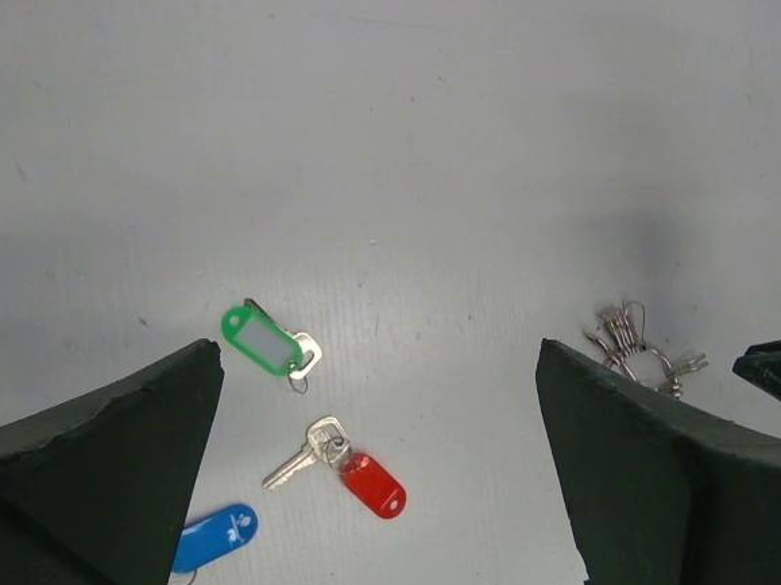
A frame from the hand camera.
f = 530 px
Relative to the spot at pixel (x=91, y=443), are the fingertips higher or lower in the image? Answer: Higher.
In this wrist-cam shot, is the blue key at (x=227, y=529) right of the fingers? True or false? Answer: False.
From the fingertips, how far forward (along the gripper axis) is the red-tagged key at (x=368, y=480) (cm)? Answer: 2.6
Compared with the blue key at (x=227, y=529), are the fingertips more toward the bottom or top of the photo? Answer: Top.
